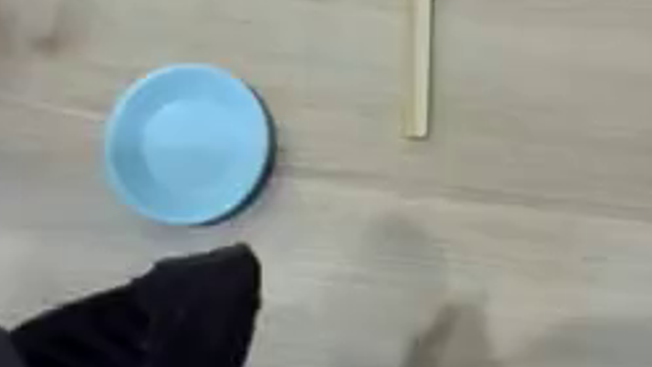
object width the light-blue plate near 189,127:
8 centimetres
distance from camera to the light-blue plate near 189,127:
46 centimetres
